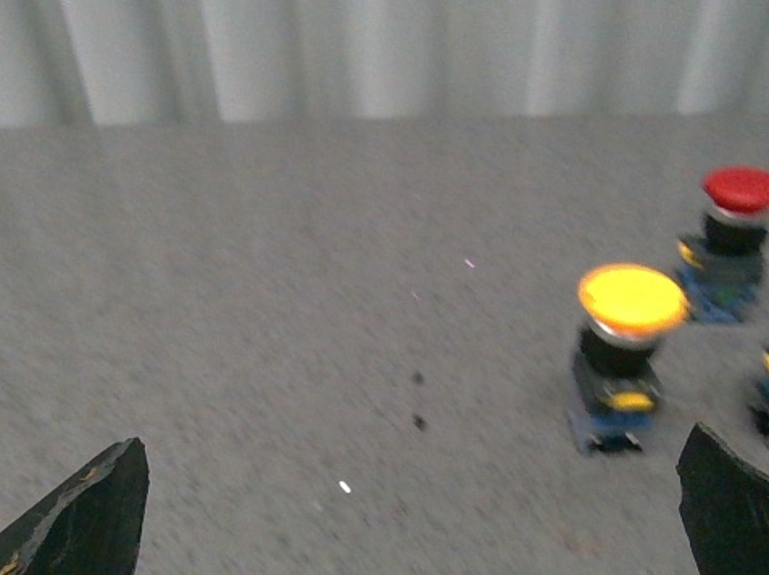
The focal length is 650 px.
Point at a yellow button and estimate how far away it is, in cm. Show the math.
Position in the image: (627, 297)
Opposite edges: (581, 300), (685, 300)
Apparent span = 685 − 581 = 104 px
Real span ≈ 3.7 cm
Distance = focal length × real span / apparent span = 650 × 3.7 / 104 = 23.1 cm
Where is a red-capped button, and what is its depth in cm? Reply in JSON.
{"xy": [739, 189], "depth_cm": 31.3}
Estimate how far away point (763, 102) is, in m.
0.612
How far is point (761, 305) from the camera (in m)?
0.357
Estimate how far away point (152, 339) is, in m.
0.376
